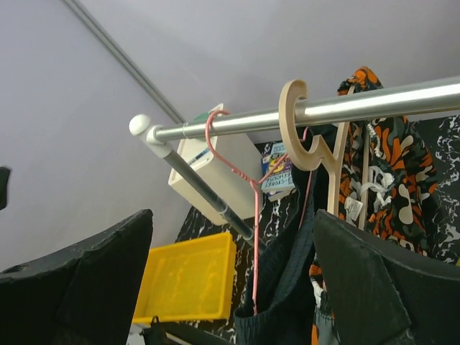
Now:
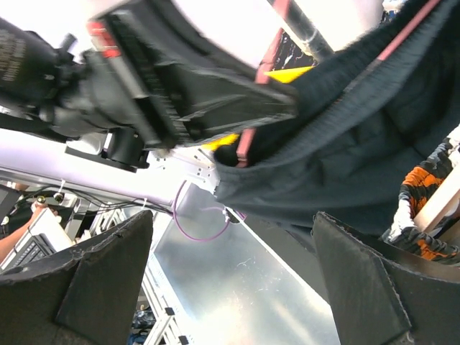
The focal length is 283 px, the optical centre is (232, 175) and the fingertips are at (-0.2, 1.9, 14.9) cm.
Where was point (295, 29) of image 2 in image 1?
[214, 204]
